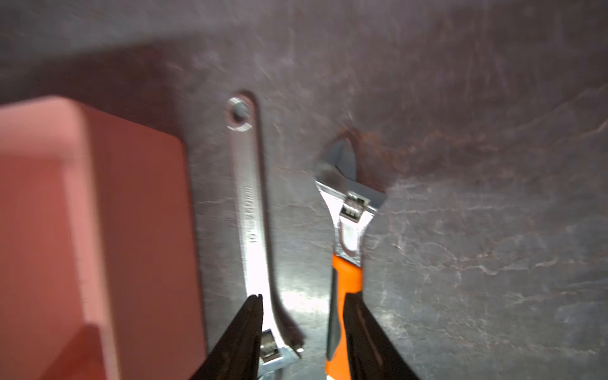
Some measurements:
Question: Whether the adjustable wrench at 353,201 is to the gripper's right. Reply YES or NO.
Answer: YES

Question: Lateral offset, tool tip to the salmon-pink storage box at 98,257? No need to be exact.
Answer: Looks like 11 cm left.

